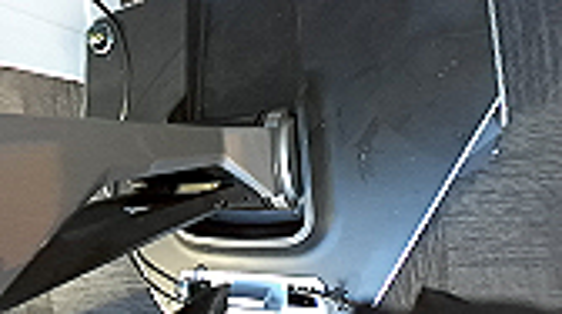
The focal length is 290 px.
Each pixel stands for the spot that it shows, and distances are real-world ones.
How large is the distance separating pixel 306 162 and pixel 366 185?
3.26 inches

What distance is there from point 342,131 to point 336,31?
5.43 inches

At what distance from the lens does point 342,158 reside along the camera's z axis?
0.38 meters

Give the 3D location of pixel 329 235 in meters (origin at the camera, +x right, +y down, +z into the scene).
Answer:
(0.074, 0.100, 0.382)

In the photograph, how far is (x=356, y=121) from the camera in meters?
0.38

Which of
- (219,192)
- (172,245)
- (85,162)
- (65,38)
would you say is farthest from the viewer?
(65,38)

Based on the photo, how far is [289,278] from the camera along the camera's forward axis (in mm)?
396

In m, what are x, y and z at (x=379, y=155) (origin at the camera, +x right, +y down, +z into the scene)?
(0.134, -0.005, 0.368)

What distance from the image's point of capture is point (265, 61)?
1.505ft

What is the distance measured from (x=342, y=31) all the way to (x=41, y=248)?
0.39m

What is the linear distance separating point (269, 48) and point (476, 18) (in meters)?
0.27

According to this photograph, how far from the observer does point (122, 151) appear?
149 millimetres

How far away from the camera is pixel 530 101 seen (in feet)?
1.77

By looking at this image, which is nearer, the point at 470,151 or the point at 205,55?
the point at 470,151

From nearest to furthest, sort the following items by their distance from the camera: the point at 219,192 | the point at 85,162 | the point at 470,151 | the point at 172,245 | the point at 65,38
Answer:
the point at 85,162
the point at 219,192
the point at 470,151
the point at 172,245
the point at 65,38

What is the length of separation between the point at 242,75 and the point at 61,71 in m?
0.42

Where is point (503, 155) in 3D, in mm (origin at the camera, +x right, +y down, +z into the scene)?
(450, -8, 566)

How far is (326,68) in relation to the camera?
1.302 ft

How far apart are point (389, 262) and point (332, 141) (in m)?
0.17

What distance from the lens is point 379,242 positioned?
14.26 inches

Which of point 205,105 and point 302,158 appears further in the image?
point 205,105

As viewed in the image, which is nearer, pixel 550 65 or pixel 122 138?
pixel 122 138

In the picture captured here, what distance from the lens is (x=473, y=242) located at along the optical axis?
23.75 inches
